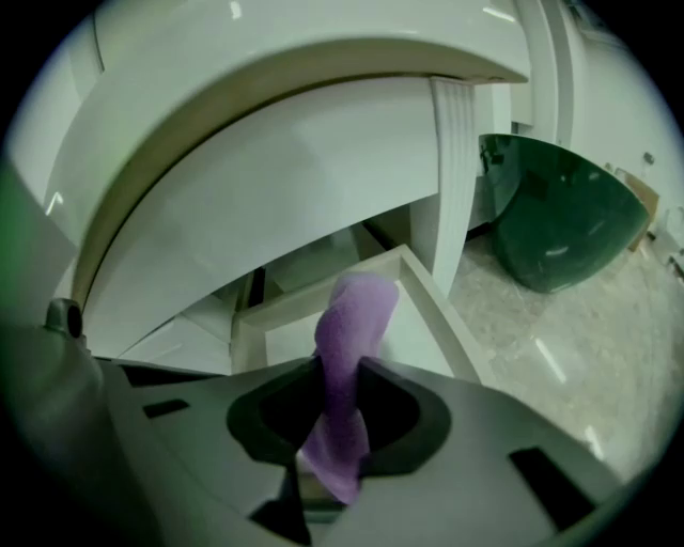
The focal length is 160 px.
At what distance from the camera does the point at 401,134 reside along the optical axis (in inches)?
3.26

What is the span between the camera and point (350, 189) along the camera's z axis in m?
0.10

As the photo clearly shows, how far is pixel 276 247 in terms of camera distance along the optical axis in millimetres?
113

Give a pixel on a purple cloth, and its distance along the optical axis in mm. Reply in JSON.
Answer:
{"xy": [357, 309], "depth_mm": 100}

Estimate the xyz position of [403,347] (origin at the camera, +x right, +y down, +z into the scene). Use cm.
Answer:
(7.1, 8.8, 18.1)

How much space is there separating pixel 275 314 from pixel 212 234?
145 millimetres

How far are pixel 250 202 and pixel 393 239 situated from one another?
235 millimetres

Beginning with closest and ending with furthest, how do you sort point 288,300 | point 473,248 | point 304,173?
point 304,173
point 288,300
point 473,248

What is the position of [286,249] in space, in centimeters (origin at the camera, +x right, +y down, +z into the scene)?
(-4.4, -1.9, 11.6)

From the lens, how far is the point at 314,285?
0.20 meters

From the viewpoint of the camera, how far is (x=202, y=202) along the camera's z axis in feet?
0.24

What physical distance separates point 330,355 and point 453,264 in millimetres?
196

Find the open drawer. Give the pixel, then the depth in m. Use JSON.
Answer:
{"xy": [433, 305], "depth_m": 0.153}

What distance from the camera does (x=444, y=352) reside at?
6.22 inches

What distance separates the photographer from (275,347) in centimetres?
21.7

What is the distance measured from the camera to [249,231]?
0.321 feet

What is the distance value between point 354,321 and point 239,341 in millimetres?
168

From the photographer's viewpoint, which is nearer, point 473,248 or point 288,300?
point 288,300

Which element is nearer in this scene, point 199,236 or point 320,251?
point 199,236
